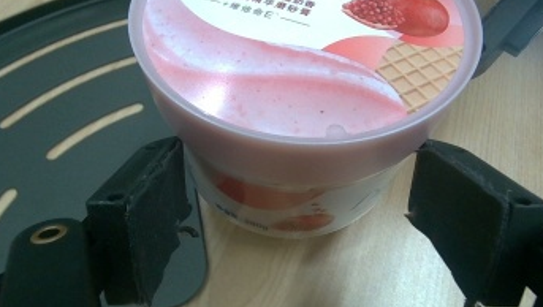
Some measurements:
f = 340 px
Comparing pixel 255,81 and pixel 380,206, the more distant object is pixel 380,206.
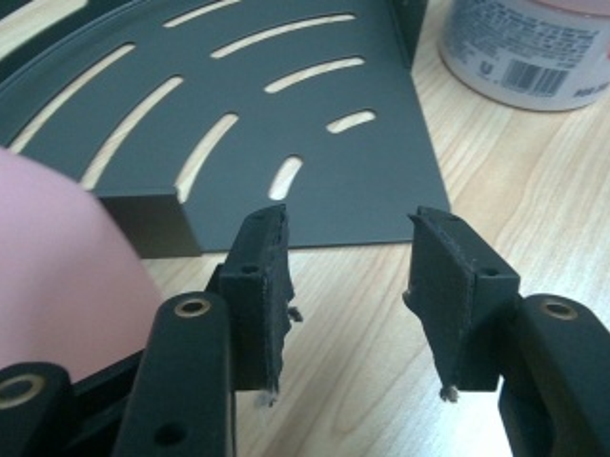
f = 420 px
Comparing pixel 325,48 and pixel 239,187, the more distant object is pixel 325,48.
